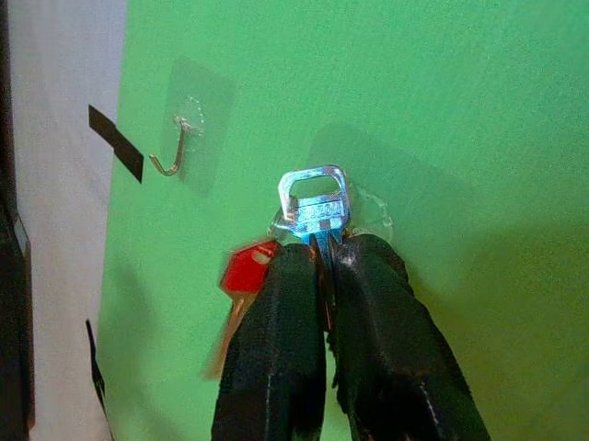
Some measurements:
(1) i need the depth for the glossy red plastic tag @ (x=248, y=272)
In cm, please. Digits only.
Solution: 11.4
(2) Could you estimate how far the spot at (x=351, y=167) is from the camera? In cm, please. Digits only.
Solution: 11.4
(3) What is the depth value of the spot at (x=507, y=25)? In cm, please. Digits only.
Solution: 8.1
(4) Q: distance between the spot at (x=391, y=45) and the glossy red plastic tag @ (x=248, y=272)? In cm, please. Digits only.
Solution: 7.7
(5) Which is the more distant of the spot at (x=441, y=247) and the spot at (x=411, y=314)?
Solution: spot at (x=441, y=247)
